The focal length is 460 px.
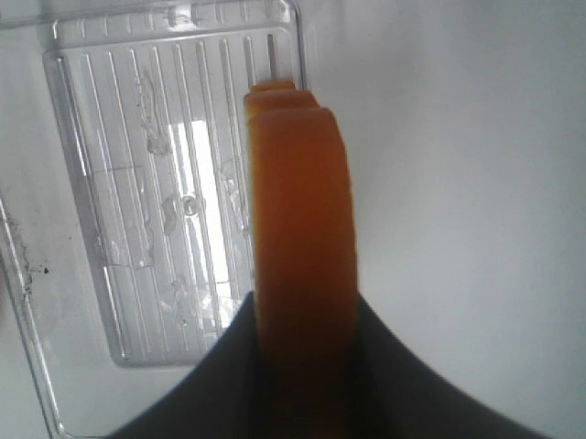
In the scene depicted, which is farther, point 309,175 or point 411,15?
point 411,15

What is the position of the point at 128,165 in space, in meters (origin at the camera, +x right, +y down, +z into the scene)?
(-0.081, -0.018, 0.227)

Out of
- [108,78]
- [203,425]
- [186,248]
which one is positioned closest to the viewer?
[203,425]

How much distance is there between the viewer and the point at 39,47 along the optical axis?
21.3 cm

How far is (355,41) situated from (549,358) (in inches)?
7.29

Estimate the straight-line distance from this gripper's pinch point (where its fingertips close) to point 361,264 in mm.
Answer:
116

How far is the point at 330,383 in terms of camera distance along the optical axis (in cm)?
8.7

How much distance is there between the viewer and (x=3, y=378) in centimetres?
27.1

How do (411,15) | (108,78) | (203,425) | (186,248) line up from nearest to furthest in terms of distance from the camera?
(203,425) < (411,15) < (108,78) < (186,248)

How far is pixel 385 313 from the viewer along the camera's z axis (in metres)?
0.24

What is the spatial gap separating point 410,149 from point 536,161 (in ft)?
0.18

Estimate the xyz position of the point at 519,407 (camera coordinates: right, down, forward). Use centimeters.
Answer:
(12.0, 10.8, 24.5)

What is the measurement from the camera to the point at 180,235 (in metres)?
0.23

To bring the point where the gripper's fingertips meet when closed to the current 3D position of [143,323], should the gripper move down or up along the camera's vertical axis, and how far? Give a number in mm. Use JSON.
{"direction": "down", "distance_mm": 35}

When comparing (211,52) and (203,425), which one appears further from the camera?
(211,52)

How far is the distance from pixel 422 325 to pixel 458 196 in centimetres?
7.0

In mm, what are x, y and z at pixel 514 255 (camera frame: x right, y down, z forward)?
(106, 25, 222)

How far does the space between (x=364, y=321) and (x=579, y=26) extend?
0.17 metres

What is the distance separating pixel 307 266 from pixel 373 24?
5.89 inches

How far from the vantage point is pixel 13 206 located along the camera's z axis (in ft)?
0.78

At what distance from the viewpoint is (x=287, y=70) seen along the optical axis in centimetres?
20.8

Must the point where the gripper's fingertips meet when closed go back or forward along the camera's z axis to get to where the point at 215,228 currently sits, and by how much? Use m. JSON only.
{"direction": "forward", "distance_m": 0.112}

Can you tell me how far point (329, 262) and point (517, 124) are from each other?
161 mm

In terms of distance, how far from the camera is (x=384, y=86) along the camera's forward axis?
8.06 inches

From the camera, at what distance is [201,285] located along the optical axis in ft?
0.80

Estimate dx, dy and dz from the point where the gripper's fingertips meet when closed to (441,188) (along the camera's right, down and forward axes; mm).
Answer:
(70, -38, 95)

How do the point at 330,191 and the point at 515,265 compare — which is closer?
the point at 330,191
